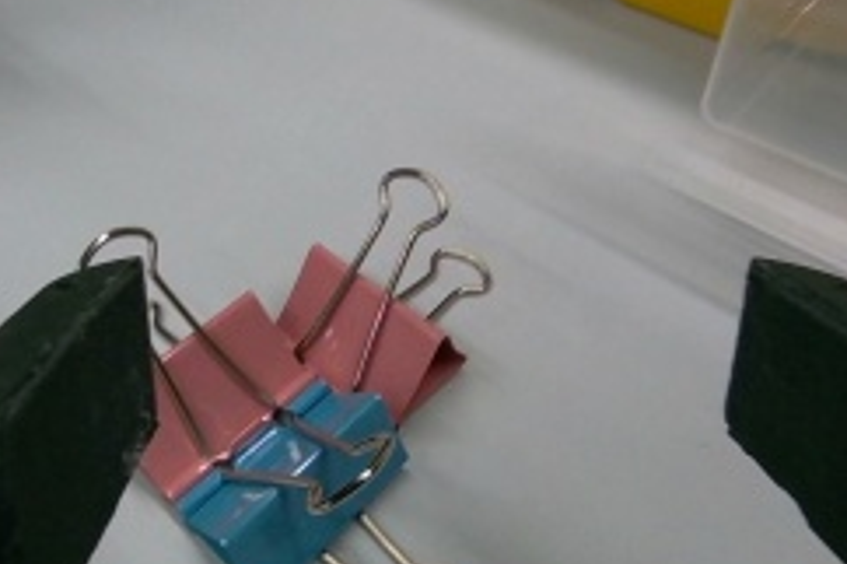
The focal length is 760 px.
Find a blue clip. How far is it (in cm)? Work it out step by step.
Position in the image: (274, 506)
Edge pixels: (222, 557), (380, 398)
Apparent span = sqrt((380 - 222)^2 + (557 - 398)^2) = 224 px
Physical span ≈ 4.5 cm
Distance from the camera = focal length * physical span / apparent span = 760 * 4.5 / 224 = 15.3 cm
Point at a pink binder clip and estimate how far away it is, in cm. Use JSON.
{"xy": [376, 348], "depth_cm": 17.1}
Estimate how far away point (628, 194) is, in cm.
21.7
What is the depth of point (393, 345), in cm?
16.9
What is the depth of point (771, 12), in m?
0.175
